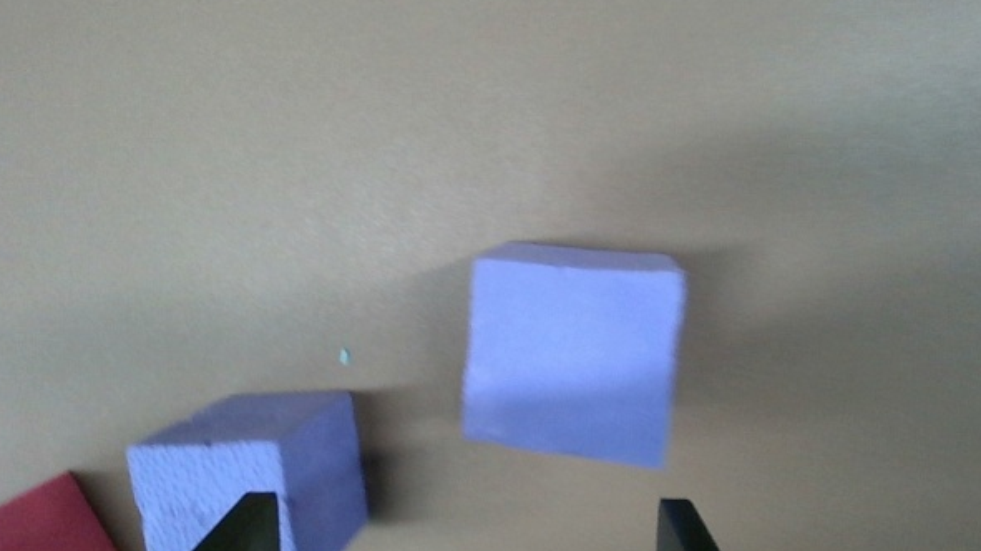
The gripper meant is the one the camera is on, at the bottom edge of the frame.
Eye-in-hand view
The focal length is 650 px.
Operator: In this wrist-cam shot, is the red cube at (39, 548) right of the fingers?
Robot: no
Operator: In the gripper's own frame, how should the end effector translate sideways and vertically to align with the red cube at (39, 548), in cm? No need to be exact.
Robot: left: 19 centimeters, down: 6 centimeters
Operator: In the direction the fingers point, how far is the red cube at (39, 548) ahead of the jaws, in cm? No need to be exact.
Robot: 10 centimeters
